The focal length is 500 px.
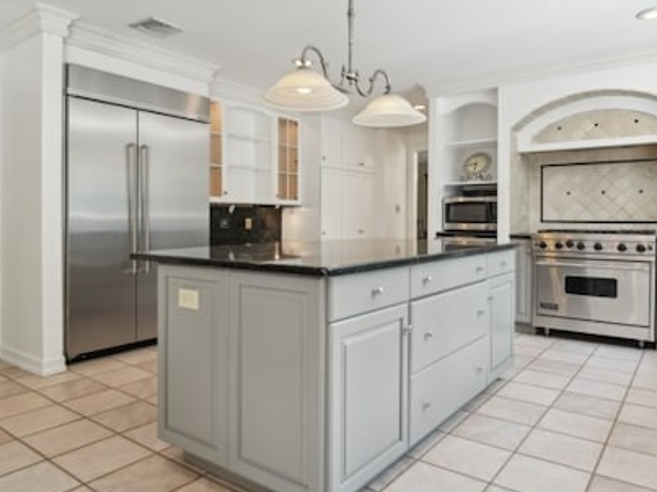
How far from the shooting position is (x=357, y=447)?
6.19 feet

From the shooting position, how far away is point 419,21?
134 inches

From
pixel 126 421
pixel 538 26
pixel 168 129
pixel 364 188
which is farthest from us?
pixel 364 188

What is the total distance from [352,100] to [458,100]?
1.26 meters

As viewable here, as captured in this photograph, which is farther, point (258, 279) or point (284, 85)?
point (284, 85)

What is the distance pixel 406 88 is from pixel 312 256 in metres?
3.59

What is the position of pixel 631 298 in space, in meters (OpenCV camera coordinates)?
(2.44, 0.42, 4.03)

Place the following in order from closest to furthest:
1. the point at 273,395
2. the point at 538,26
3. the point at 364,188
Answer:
the point at 273,395, the point at 538,26, the point at 364,188

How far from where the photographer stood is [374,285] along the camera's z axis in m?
1.92

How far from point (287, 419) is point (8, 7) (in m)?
3.17

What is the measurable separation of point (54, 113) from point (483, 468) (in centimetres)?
336

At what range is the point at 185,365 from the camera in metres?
2.17

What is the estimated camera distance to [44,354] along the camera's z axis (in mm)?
3457

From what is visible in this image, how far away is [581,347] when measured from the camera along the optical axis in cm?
411

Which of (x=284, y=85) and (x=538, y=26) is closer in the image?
(x=284, y=85)

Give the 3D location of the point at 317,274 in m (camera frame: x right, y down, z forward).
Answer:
(-0.04, 0.09, 1.69)

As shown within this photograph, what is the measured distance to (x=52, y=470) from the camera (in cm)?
219

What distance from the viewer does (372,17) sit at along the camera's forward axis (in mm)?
3313

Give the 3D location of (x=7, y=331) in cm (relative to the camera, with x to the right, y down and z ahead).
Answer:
(-233, 62, 376)

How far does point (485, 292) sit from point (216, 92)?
3.35 meters

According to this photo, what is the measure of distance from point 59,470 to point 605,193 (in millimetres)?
4639

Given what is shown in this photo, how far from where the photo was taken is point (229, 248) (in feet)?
8.55

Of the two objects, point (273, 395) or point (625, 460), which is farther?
point (625, 460)
